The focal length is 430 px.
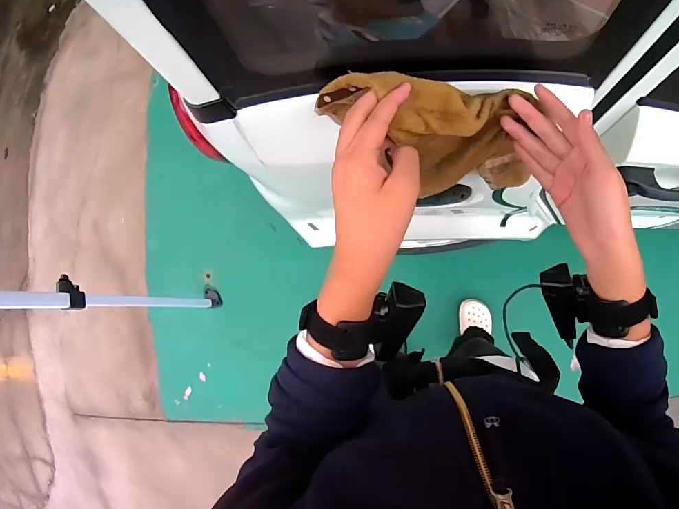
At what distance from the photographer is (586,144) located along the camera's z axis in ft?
0.950

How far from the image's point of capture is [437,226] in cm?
100.9

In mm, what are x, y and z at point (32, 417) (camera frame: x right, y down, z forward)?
(-1676, 774, 1717)

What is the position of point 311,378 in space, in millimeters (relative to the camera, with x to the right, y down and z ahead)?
(-23, 100, 335)

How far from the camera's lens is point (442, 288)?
1.336m

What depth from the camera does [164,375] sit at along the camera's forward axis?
1545 mm

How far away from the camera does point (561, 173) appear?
13.30 inches

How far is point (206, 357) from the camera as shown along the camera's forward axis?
153.2 cm

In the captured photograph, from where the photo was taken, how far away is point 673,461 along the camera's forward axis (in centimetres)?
17.3

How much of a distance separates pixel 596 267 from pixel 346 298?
0.696 ft

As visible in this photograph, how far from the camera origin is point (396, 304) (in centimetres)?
35.3

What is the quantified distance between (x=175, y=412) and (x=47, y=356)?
85.2 centimetres

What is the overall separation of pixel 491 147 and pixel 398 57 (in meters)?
0.131

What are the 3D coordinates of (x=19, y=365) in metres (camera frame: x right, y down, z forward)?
(-1.740, 0.501, 1.754)

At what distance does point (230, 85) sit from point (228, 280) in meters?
1.210

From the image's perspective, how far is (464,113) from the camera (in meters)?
0.336

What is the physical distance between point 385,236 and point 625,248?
193 millimetres

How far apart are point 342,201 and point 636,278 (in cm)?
25.0
